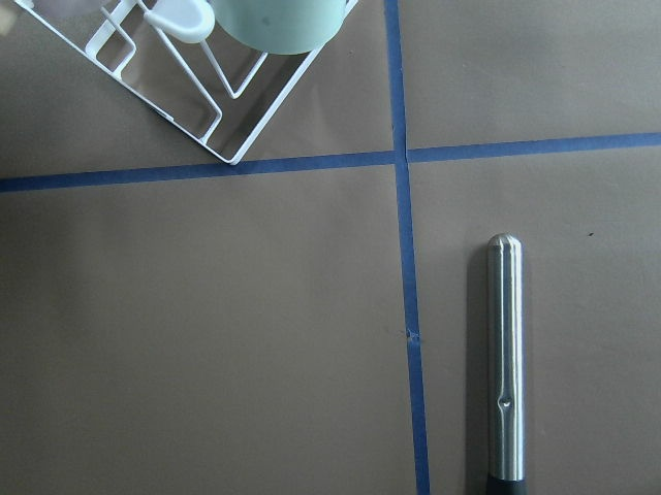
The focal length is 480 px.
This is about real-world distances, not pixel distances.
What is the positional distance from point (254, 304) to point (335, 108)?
15.5 centimetres

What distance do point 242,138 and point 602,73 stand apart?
267mm

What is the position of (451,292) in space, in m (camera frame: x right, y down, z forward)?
(0.089, 0.031, 0.353)

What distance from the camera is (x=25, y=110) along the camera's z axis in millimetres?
347

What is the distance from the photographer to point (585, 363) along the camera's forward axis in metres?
0.355

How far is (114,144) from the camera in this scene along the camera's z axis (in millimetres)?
348

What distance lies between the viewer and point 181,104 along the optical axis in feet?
1.136

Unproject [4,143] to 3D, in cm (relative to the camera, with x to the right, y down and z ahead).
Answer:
(-23.8, -7.8, 34.8)

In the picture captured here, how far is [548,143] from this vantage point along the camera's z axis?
1.151 ft

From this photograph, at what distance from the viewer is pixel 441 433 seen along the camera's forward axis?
356mm

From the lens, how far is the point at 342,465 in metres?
0.356

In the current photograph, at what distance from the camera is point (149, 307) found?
0.352m

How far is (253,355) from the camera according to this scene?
353mm

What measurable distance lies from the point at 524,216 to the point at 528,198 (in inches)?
0.52

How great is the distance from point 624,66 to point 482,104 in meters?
0.108

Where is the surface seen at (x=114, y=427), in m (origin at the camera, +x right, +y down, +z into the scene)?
(-0.160, 0.131, 0.354)

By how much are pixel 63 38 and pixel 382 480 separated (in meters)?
0.398

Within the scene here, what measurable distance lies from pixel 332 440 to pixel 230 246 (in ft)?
0.530
